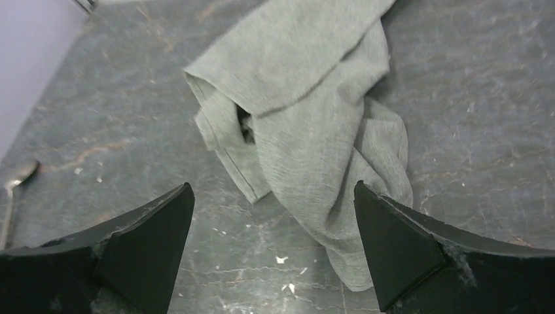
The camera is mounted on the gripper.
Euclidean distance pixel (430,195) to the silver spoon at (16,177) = 21.4 inches
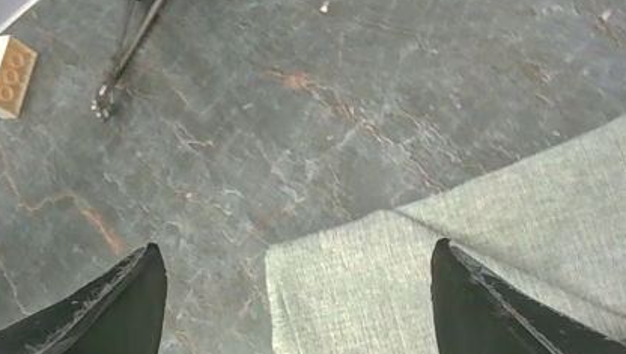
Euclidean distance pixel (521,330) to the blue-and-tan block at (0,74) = 21.4 inches
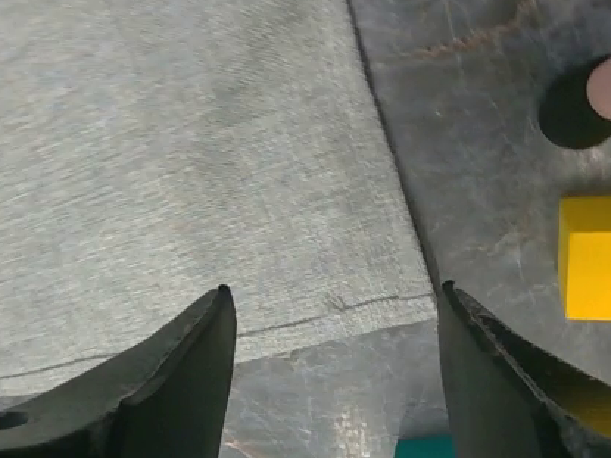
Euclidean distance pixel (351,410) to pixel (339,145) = 3.8 inches
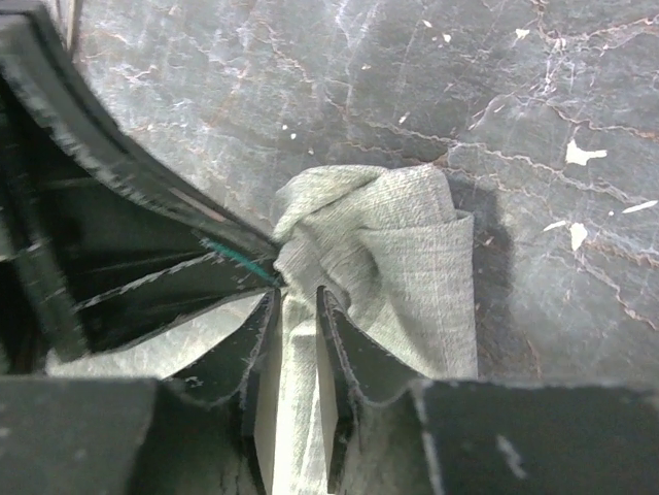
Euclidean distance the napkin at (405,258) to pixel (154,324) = 3.5 inches
